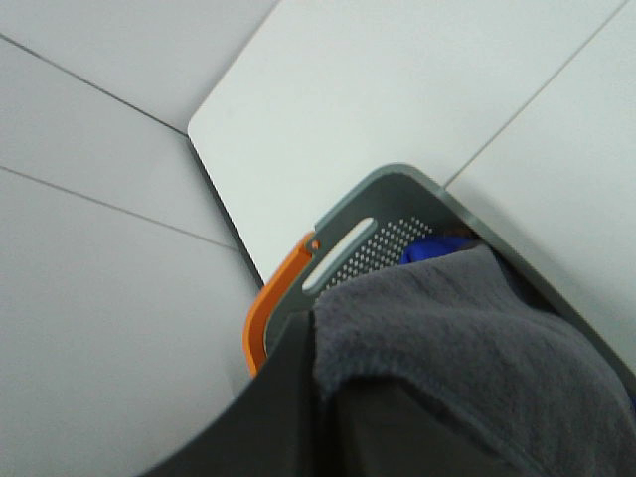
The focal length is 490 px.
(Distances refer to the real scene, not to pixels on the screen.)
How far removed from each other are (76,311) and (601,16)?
69.3 centimetres

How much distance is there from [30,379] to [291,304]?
0.258 m

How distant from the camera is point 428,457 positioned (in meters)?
0.062

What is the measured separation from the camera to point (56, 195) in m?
0.660

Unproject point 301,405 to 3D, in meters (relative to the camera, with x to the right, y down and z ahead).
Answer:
(-0.002, 0.030, 0.077)

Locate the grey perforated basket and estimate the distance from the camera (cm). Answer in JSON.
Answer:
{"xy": [397, 199], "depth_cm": 50.6}

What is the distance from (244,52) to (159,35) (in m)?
0.174

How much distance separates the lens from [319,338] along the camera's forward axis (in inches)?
3.97

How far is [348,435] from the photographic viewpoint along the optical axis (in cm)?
7.0

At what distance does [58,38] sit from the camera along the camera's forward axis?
2.901ft

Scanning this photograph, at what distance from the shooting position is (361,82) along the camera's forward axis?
798 mm

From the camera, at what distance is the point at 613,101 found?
548 mm

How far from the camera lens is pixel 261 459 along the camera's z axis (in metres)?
0.062

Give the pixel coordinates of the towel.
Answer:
(468,337)

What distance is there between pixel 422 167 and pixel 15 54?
2.381 feet

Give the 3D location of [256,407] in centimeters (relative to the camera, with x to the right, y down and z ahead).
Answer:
(-0.9, 3.0, 7.6)

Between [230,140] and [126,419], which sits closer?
[126,419]

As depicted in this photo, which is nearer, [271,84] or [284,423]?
[284,423]

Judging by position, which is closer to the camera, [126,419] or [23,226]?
[126,419]
